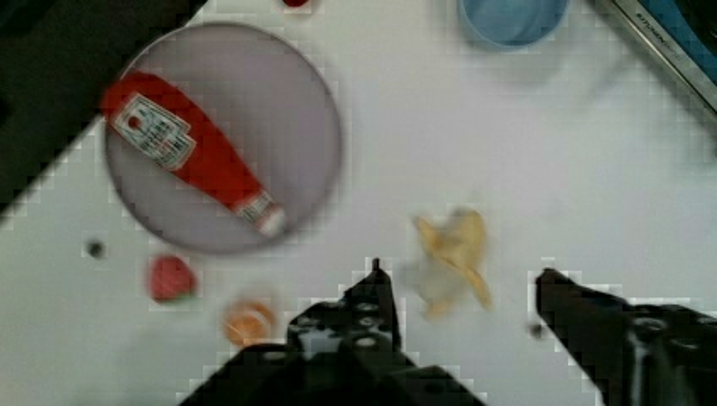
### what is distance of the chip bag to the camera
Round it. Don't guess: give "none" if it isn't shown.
none

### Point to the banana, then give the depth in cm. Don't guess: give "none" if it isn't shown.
(457, 257), 55 cm

